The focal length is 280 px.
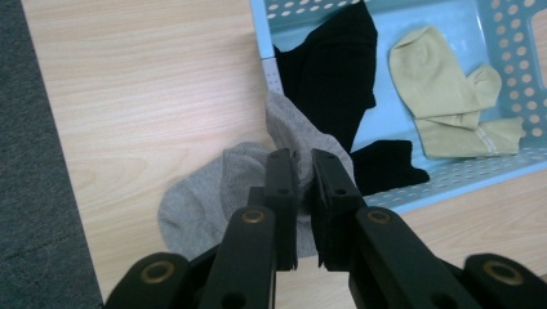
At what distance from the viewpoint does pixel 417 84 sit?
310mm

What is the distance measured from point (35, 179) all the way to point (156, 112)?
84.5 cm

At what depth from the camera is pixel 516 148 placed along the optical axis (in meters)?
0.294

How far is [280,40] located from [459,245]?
316 mm

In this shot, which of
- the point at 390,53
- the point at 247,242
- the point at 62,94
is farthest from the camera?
the point at 390,53

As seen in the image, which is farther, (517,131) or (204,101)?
(517,131)

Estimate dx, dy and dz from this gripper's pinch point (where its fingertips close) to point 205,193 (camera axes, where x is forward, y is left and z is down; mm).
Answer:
(164, 76, 33)

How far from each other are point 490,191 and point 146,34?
426 millimetres

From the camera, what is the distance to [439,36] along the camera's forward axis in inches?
12.27

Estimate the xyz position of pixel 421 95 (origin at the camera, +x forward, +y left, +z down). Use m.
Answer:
(0.310, -0.166, -0.065)

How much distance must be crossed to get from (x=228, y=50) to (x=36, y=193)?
91.0 cm

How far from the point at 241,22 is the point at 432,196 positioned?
244 millimetres

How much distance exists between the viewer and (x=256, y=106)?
11.43 inches

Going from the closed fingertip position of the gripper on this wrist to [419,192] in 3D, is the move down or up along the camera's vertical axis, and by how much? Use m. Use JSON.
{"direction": "down", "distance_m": 0.028}

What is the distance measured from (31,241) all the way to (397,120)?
1.075 metres

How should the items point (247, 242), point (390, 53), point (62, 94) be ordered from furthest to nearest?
1. point (390, 53)
2. point (62, 94)
3. point (247, 242)

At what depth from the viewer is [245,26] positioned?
28.6cm

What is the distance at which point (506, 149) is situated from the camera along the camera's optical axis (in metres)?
0.288

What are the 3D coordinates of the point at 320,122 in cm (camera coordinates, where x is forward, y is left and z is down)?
(28.8, -5.0, -3.2)

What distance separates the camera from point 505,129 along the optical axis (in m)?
0.309

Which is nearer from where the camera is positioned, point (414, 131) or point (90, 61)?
point (90, 61)

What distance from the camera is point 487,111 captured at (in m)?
0.326

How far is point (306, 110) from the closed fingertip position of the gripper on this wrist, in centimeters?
17.8

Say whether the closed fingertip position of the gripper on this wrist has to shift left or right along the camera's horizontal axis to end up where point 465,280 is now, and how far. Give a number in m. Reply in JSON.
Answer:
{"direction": "right", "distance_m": 0.028}

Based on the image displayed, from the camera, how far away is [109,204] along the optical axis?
269mm

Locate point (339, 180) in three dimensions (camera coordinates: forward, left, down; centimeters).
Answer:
(8.5, -2.1, 0.8)

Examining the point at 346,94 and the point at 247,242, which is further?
the point at 346,94
